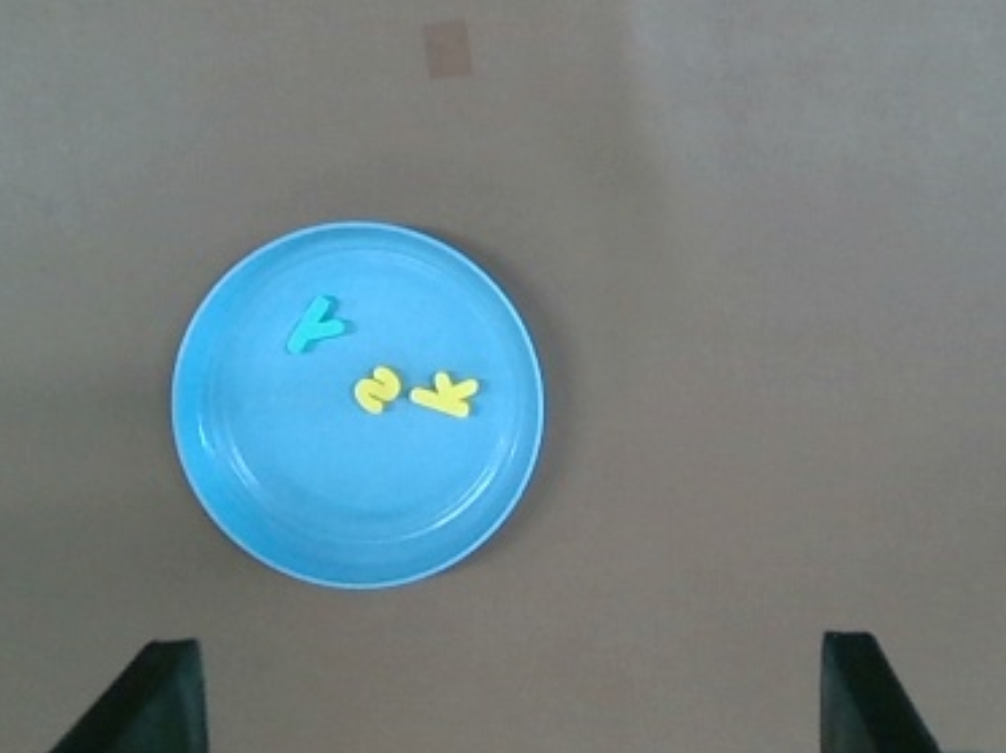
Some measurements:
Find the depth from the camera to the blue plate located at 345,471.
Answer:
57.7 centimeters
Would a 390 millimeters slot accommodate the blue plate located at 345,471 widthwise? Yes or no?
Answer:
Yes
